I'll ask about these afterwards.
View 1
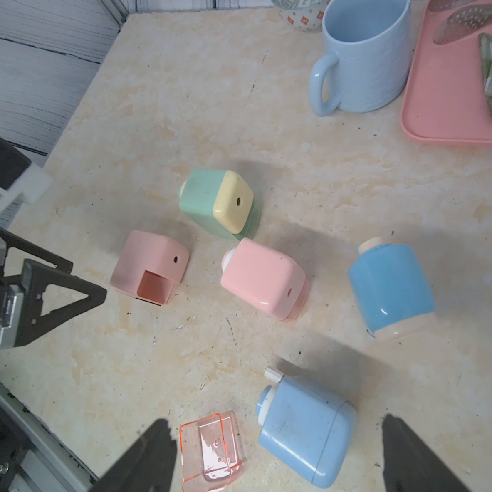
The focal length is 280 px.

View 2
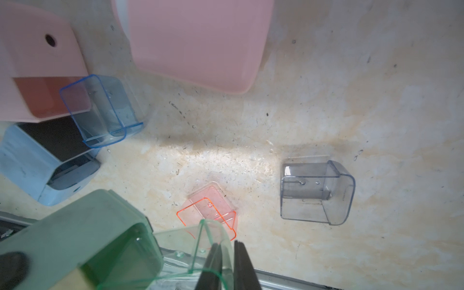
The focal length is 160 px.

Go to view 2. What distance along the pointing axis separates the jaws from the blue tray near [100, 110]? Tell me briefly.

Around 0.115 meters forward.

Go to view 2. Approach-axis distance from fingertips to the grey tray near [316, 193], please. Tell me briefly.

0.084 meters from the fingertips.

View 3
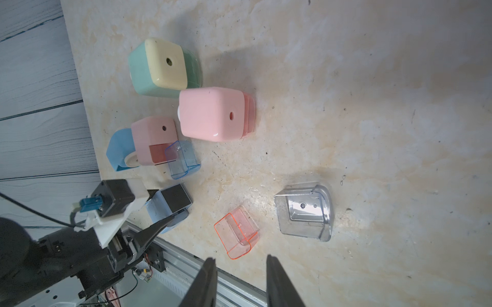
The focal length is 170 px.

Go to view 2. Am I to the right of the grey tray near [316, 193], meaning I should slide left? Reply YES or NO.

NO.

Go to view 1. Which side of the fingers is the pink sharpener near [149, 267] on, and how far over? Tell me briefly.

0.156 meters left, more or less.

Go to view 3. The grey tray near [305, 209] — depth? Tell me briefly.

Approximately 0.225 meters.

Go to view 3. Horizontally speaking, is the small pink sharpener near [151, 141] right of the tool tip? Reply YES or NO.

NO.

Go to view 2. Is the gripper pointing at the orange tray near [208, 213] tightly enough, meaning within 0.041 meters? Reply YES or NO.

NO.

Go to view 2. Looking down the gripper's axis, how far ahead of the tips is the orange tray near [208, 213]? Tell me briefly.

Estimated 0.102 meters.

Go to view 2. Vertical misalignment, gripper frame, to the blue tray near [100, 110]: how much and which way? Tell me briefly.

A correction of 0.049 meters up.

